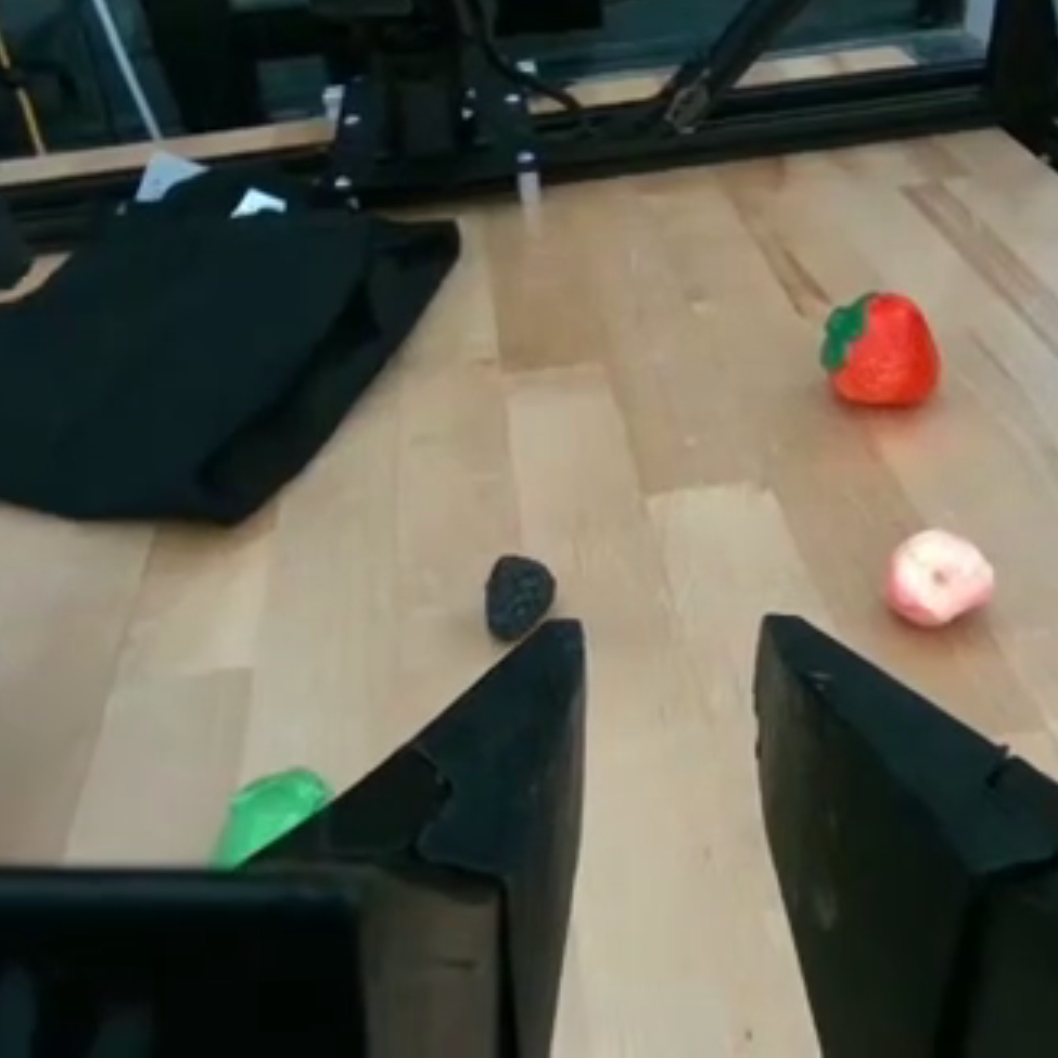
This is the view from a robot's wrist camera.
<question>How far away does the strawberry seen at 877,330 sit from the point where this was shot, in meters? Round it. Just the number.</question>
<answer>0.41</answer>
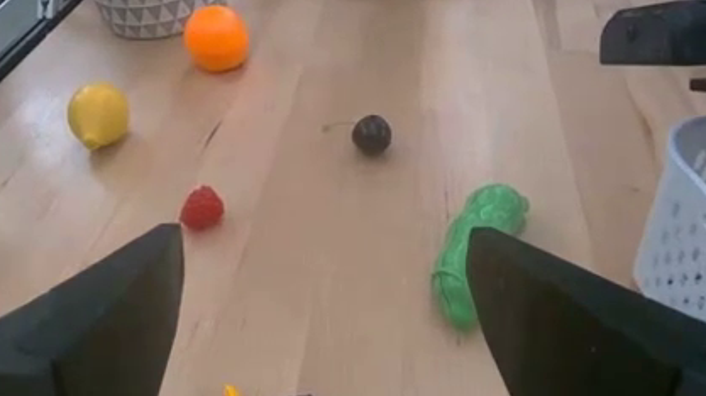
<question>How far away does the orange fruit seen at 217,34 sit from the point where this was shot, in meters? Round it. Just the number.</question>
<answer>0.44</answer>
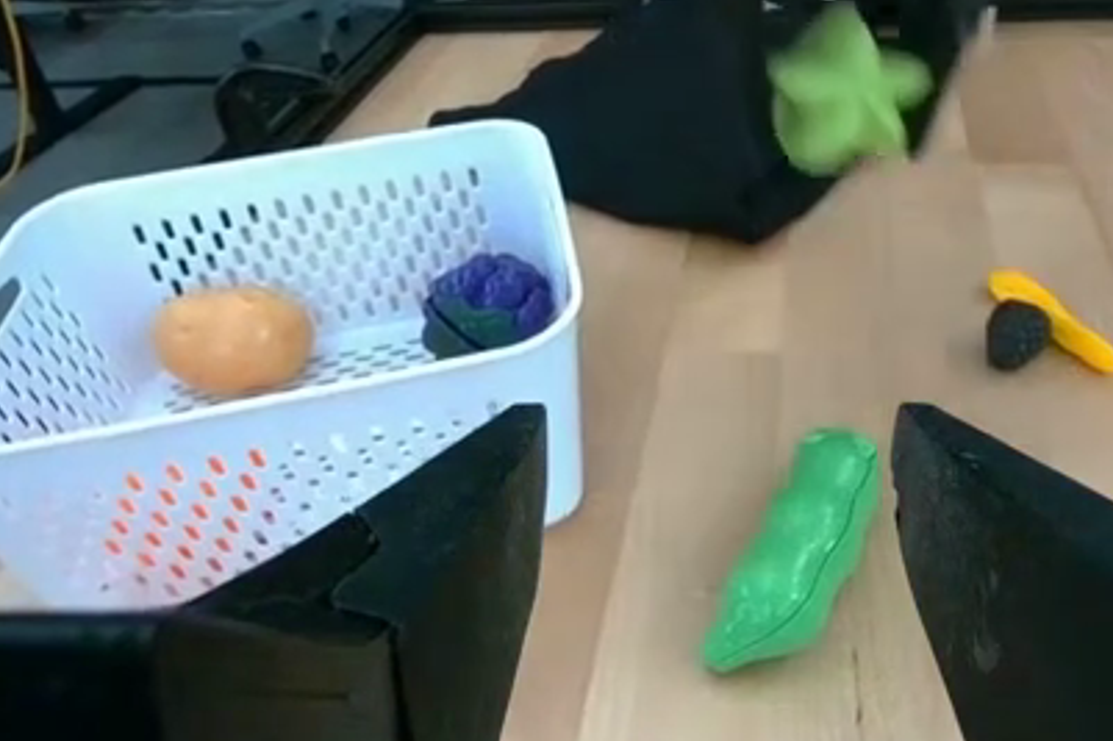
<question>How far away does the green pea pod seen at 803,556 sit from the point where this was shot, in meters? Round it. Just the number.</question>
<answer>0.25</answer>
